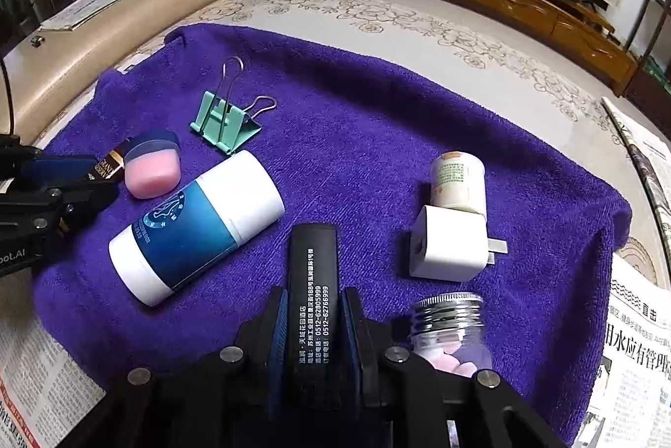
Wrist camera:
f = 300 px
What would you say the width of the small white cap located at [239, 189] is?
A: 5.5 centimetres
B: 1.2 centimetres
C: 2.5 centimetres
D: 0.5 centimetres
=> C
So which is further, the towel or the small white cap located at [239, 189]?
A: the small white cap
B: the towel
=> B
